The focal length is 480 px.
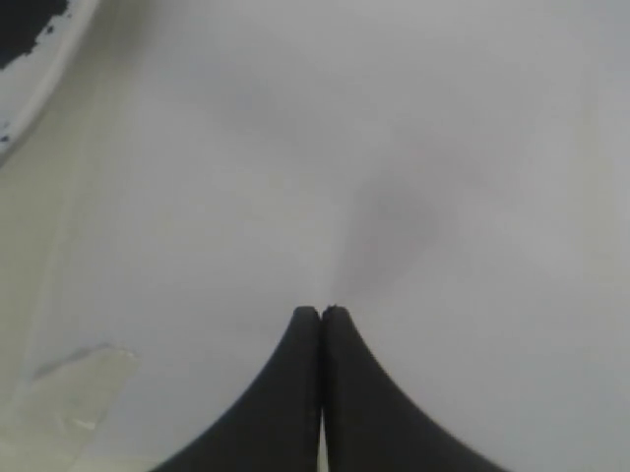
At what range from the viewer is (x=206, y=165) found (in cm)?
13.8

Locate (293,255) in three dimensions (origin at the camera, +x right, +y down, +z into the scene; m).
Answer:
(-0.006, 0.012, 0.141)

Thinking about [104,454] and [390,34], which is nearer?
[104,454]

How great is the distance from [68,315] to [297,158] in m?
0.075

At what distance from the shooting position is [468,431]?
0.148 metres

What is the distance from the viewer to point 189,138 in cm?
13.8

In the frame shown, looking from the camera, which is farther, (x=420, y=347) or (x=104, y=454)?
(x=420, y=347)

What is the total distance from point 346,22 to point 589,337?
5.10 inches

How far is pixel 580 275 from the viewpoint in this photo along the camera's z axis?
16.3 cm

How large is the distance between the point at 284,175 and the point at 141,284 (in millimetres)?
50

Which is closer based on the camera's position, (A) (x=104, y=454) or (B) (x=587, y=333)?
(A) (x=104, y=454)

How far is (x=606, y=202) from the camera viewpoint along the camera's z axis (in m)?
0.169

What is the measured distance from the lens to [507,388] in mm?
153

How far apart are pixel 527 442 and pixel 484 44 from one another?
0.423ft

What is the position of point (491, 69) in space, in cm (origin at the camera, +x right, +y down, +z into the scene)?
(5.9, -4.9, 16.3)

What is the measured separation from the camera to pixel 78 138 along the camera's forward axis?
0.431 ft

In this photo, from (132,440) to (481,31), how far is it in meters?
0.162

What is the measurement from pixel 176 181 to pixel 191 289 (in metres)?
0.030

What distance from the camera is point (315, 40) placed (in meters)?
0.149

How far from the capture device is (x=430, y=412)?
0.478 ft

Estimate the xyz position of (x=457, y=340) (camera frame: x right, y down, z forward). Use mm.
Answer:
(44, 39, 150)
